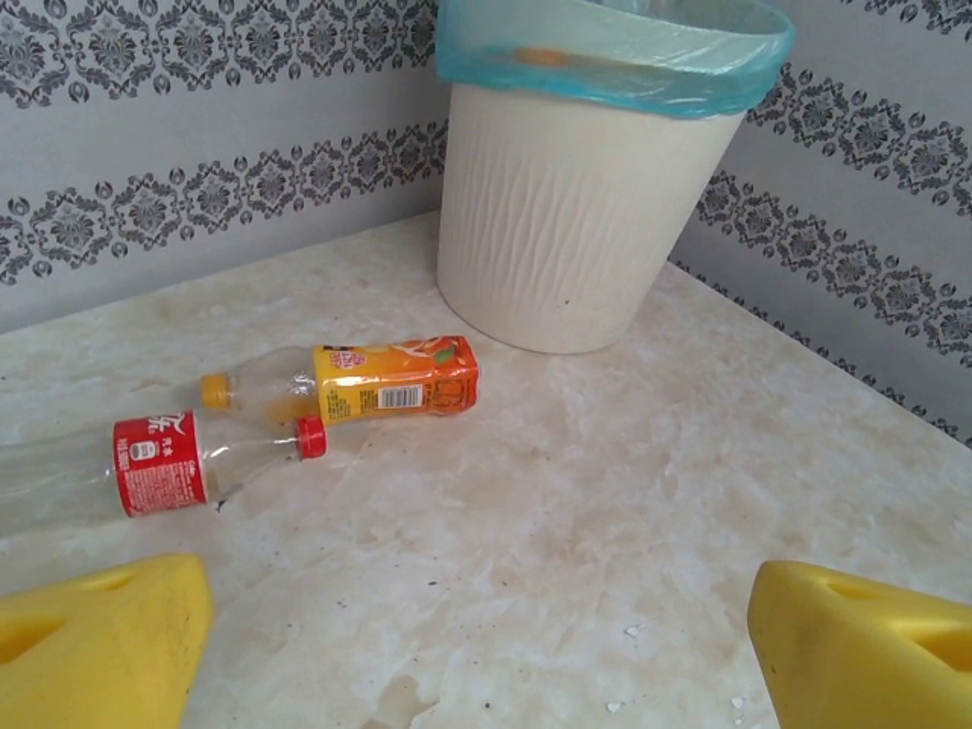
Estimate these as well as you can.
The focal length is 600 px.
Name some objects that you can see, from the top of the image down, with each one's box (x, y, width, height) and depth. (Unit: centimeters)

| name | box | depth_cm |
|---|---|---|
| blue plastic bag | [436, 0, 358, 118] | 38.4 |
| white trash can | [437, 0, 310, 354] | 46.6 |
| orange juice bottle | [200, 336, 278, 89] | 45.6 |
| clear bottle red label | [114, 412, 93, 104] | 35.6 |

